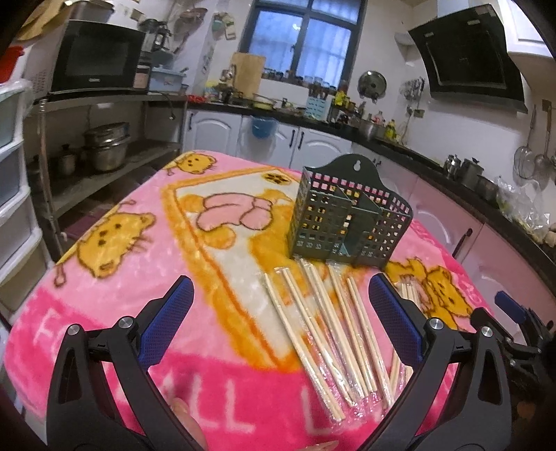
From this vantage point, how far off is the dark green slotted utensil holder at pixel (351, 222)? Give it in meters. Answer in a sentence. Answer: Seen from the camera, the dark green slotted utensil holder at pixel (351, 222) lies at a depth of 0.293 meters.
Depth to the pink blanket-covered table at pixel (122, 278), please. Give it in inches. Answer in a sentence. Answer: The pink blanket-covered table at pixel (122, 278) appears at a camera distance of 7.8 inches.
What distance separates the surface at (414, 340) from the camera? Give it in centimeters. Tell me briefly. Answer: The surface at (414, 340) is at a depth of 5.8 centimeters.
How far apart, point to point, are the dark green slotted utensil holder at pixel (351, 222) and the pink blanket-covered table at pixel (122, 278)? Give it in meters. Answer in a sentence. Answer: The Euclidean distance from the dark green slotted utensil holder at pixel (351, 222) to the pink blanket-covered table at pixel (122, 278) measures 0.311 meters.
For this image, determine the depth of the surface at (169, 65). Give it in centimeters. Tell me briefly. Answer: The surface at (169, 65) sits 105.7 centimeters from the camera.
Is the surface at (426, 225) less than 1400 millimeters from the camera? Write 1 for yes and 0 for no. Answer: 1
